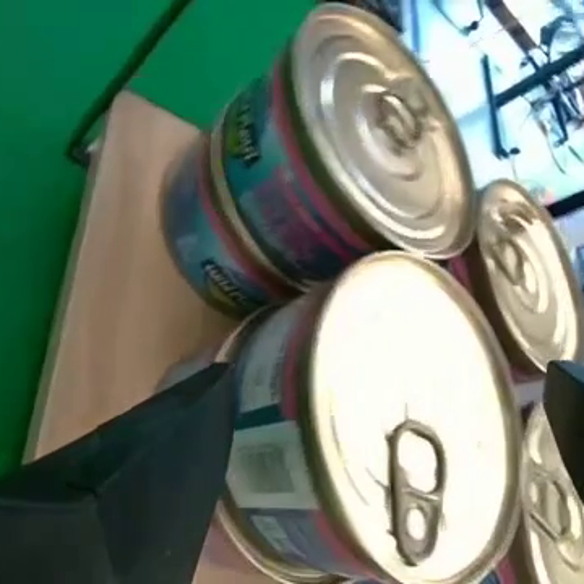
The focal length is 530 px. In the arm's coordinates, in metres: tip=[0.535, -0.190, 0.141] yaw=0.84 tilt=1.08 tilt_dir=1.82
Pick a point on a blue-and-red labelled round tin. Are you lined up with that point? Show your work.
Blue-and-red labelled round tin: pixel (312, 242)
Where the gripper would land if lowered vertically: (338, 399)
Gap right in the image ~ 0.006 m (measured parallel to the ground, though from here the point appears left of the landing spot)
Gap up in the image ~ 0.052 m
Image right, in the arm's axes = (cos(yaw), sin(yaw)) = (cos(0.84), sin(0.84)) = (0.667, 0.745)
Image up, in the arm's axes = (-sin(yaw), cos(yaw)) = (-0.745, 0.667)
Move = gap right * image right + gap up * image up = 0.006 * (0.667, 0.745) + 0.052 * (-0.745, 0.667) = (-0.035, 0.039) m
Target = tip + move = (0.535, -0.190) + (-0.035, 0.039) = (0.500, -0.151) m
Length of the move = sqrt((-0.035)**2 + 0.039**2) = 0.052 m
Lined up (within 0.02 m)? 0.052 >= 0.02, so no
